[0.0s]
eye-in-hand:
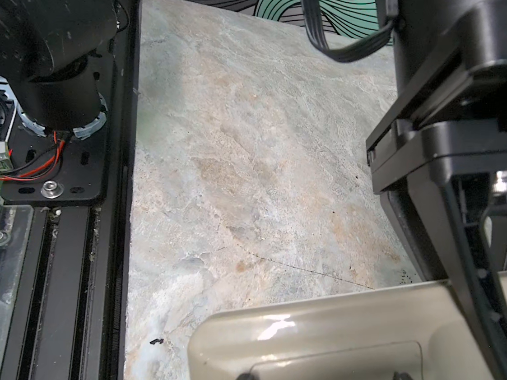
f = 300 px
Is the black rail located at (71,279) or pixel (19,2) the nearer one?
Pixel (19,2) is in front.

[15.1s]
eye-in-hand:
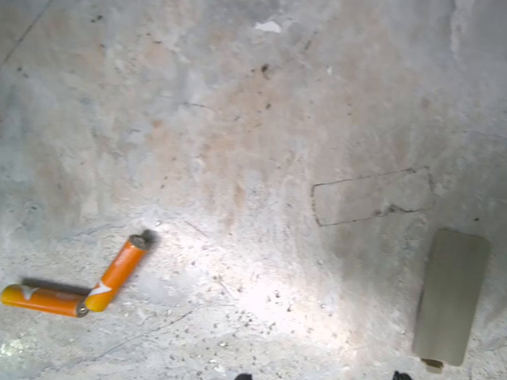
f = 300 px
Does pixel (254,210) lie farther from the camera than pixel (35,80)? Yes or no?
No

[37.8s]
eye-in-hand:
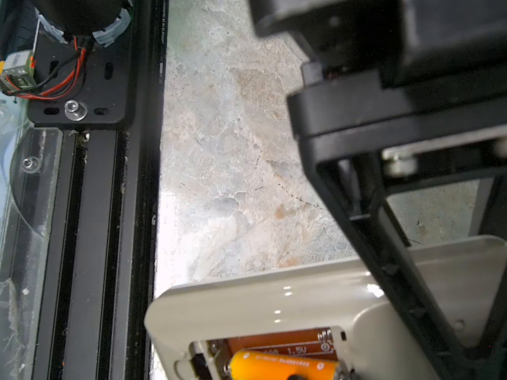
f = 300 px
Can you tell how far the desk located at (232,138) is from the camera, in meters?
Roughly 0.278 m from the viewpoint.

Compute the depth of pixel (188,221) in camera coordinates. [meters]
The camera is 0.257 m from pixel (188,221).

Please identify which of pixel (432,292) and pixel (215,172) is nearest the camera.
Pixel (432,292) is nearer the lens.

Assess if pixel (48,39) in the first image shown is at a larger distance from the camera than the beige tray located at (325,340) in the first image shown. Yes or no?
Yes

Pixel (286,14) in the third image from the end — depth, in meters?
Looks like 0.623 m.

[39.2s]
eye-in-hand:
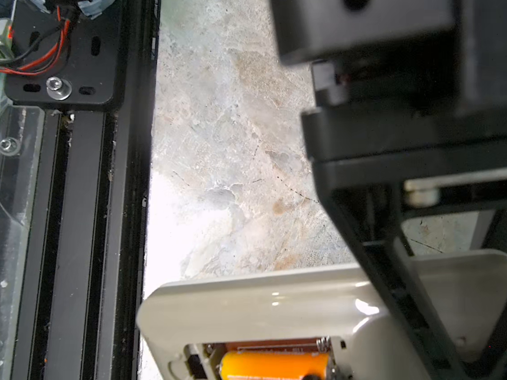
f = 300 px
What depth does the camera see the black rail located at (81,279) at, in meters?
0.234 m, roughly.

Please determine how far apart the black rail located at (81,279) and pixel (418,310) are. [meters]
Roughly 0.229 m.

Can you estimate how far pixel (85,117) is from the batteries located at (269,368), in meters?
Roughly 0.234 m in a straight line.

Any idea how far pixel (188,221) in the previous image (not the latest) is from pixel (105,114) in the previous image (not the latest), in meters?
About 0.106 m.

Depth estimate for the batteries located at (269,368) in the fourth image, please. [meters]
Somewhere near 0.100 m.

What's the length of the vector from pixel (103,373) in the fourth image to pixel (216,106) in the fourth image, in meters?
It's about 0.196 m.

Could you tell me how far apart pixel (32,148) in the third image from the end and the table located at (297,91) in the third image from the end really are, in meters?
Best guess: 0.137 m.

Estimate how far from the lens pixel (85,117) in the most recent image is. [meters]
Looks like 0.266 m.

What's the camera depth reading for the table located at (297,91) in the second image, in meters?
0.138 m.

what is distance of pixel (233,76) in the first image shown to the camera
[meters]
Pixel (233,76) in the first image shown sits about 0.469 m away.

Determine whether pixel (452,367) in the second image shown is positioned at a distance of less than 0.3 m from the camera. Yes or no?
Yes

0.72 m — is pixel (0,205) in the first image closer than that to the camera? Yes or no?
Yes

